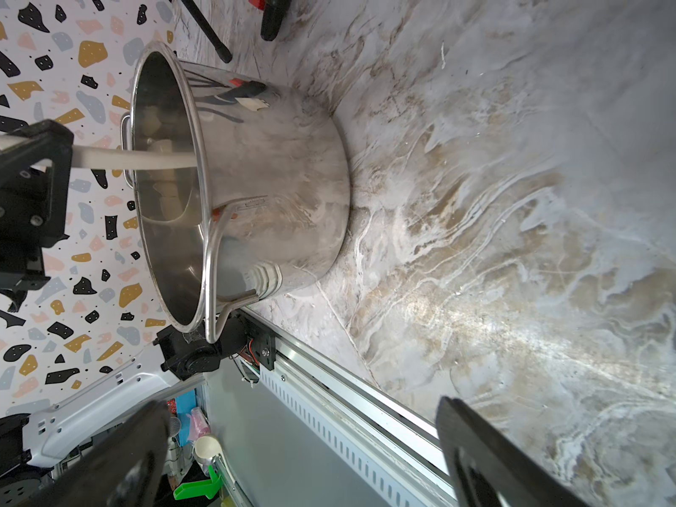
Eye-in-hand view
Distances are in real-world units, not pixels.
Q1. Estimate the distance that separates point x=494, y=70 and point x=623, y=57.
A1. about 64 mm

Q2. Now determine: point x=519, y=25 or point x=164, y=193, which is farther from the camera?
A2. point x=164, y=193

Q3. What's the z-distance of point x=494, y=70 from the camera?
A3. about 214 mm

